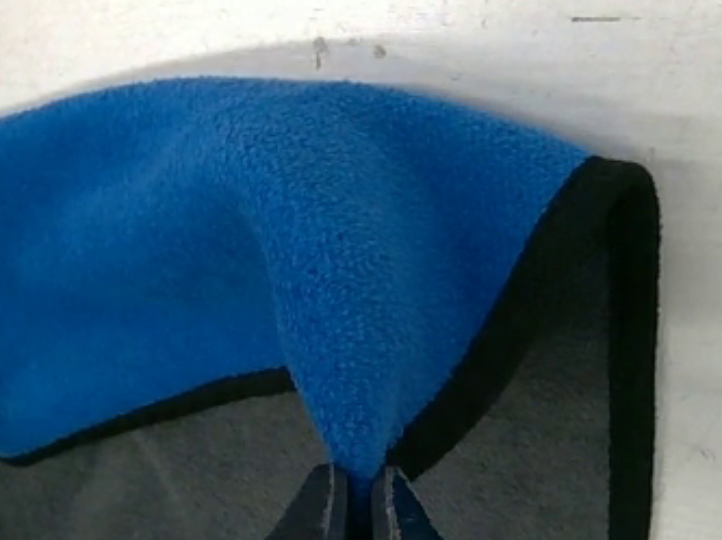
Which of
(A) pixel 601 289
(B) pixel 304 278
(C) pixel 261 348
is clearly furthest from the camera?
(C) pixel 261 348

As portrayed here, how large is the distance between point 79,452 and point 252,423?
7.0 cm

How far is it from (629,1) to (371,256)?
0.074 m

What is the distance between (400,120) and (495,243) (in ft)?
0.108

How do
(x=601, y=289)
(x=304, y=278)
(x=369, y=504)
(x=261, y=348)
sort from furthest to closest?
(x=261, y=348) → (x=601, y=289) → (x=304, y=278) → (x=369, y=504)

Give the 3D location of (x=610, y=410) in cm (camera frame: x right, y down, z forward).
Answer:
(5.8, 3.3, 19.7)

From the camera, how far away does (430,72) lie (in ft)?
0.648

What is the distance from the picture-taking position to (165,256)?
0.205m

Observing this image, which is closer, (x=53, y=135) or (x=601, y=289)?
(x=601, y=289)

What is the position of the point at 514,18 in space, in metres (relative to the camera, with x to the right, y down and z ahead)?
(0.032, -0.052, 0.187)

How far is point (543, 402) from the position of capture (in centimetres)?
20.4

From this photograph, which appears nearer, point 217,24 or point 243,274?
point 243,274

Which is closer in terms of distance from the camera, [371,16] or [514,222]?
[514,222]

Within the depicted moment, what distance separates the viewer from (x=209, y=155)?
18.6 cm

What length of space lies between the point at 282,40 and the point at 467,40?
0.045 m

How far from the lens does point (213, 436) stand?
0.828ft

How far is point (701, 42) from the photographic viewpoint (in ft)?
0.568

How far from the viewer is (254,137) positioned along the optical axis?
17.9 cm

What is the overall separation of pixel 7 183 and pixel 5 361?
5.7 centimetres

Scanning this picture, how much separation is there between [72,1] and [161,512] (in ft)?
0.500

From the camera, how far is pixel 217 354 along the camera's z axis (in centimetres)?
22.5

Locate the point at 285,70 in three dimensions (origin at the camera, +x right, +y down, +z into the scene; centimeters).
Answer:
(-1.8, -4.7, 21.2)

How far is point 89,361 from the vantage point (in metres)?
0.245
